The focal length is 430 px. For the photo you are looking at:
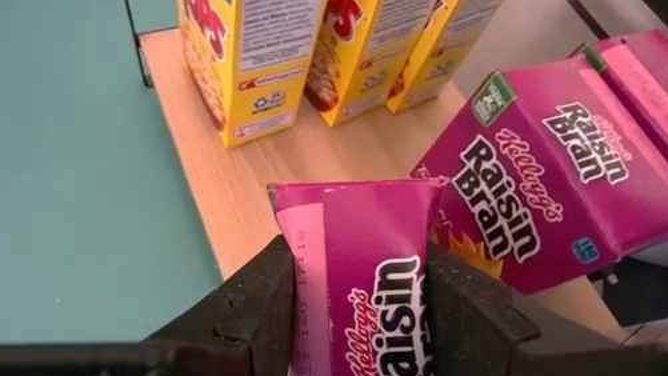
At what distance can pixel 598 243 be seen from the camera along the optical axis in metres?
0.13

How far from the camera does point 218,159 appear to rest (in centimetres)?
24.1

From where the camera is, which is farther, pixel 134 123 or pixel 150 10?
pixel 150 10

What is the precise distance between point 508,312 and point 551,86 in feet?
0.35

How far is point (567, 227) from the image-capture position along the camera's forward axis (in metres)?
0.14

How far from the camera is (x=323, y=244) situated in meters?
0.09

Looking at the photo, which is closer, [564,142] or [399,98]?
[564,142]

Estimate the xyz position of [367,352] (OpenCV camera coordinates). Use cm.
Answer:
(0.6, 3.2, 8.6)

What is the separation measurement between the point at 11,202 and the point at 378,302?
0.26 meters

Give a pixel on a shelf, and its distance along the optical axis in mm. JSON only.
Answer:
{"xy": [270, 168], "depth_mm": 246}

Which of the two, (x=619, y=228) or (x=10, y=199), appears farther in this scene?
(x=10, y=199)

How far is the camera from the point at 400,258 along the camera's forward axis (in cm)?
9.0

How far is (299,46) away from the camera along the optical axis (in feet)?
0.63

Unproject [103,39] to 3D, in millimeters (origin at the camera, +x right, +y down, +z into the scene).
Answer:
(-176, -113, 317)

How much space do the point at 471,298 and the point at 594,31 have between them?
245.0cm

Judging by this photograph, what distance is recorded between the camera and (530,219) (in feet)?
0.48

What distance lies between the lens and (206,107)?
0.26 m

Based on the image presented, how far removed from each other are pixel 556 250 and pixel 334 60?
0.14m

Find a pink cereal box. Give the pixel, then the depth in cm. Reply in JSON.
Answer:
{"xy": [370, 267], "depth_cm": 9.0}
